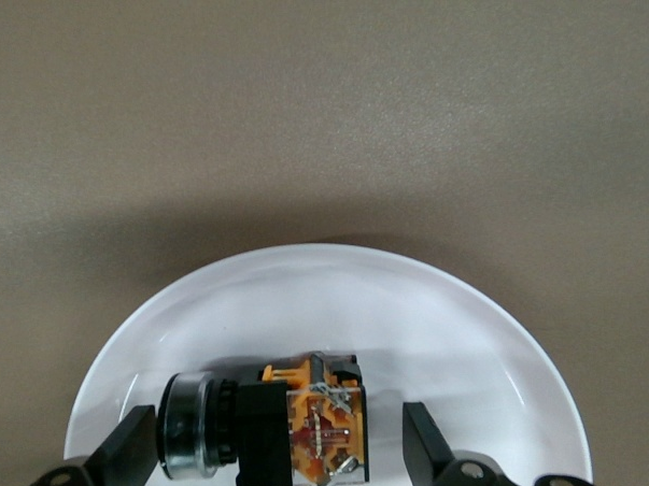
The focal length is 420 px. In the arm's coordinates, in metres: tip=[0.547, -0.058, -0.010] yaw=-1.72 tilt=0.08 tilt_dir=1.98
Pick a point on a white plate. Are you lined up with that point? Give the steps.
White plate: at (429, 339)
Spot straight below the gripper: (279, 411)
Offset right in the image ≈ 0.056 m
Offset up in the image ≈ 0.033 m
Image right, in the arm's axes = (cos(yaw), sin(yaw)) = (cos(-1.72), sin(-1.72)) = (-0.149, -0.989)
Image up, in the arm's axes = (-sin(yaw), cos(yaw)) = (0.989, -0.149)
Move = offset right × image right + offset up × image up = 0.056 × (-0.149, -0.989) + 0.033 × (0.989, -0.149) = (0.024, -0.060) m
Goal = tip + move = (0.547, -0.058) + (0.024, -0.060) = (0.571, -0.118) m
Distance to move = √(0.024² + (-0.060)²) = 0.065 m
Lined up (within 0.02 m)? 0.065 ≥ 0.02, so no
